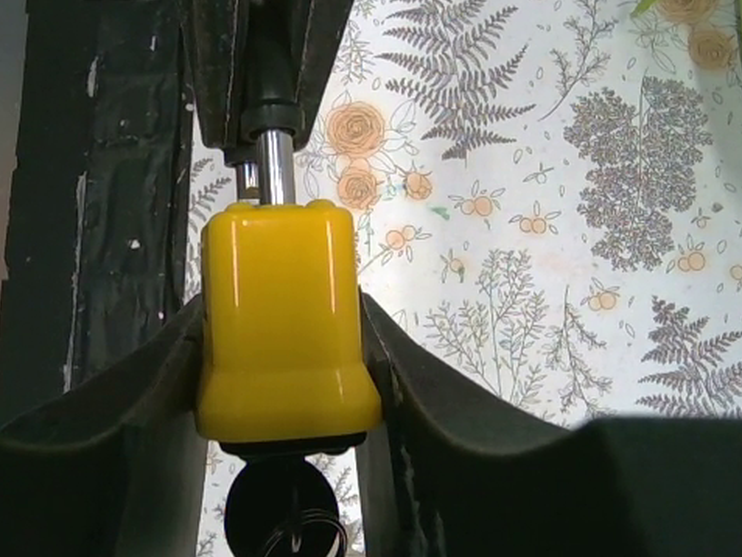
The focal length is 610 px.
Operator: Any idea how wide the yellow padlock at [287, 377] is in centimeters?
Robot: Approx. 2.4 cm
Operator: Roughly how long would you say the yellow padlock at [287, 377] is in centimeters?
Robot: Approx. 3.5 cm
Operator: How far does the yellow padlock at [287, 377] lie from the point of view of this shot in centimeters?
Robot: Approx. 9.1 cm
